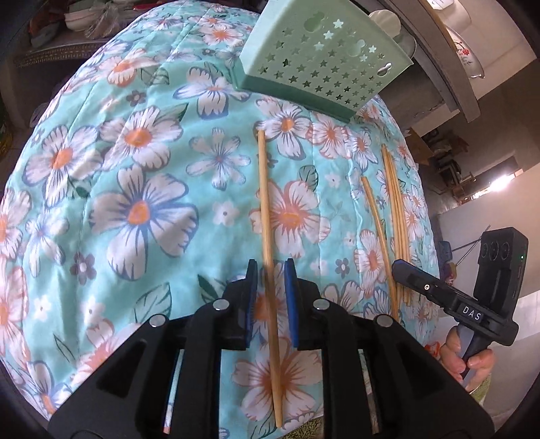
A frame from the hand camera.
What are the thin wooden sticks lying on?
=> A blue floral cloth
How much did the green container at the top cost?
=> I can't tell its price from the photo.
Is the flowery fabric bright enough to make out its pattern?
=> Yes, the fabric is well lit and its pattern is easy to make out.
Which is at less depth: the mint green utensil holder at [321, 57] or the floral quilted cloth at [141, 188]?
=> The floral quilted cloth
